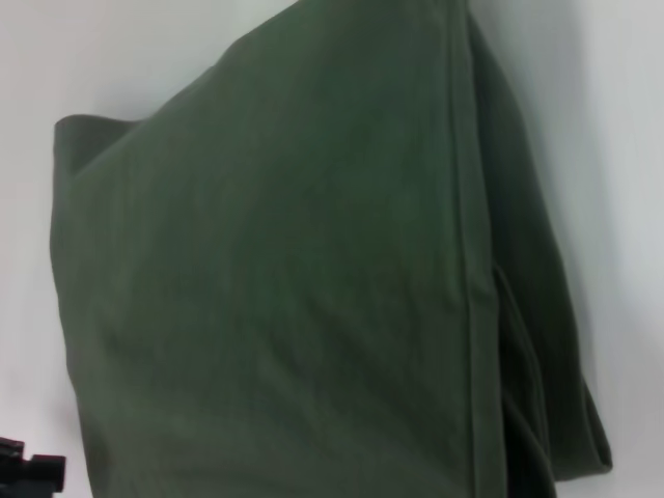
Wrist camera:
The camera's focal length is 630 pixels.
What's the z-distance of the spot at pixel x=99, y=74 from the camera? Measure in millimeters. 431 millimeters
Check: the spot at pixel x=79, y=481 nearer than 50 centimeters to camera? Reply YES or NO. YES
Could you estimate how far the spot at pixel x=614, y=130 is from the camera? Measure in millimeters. 240 millimeters
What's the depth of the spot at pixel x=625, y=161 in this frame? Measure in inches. 9.3 inches
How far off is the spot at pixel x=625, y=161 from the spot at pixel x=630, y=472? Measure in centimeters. 11.2 centimeters
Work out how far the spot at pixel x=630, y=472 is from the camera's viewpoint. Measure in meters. 0.221 meters
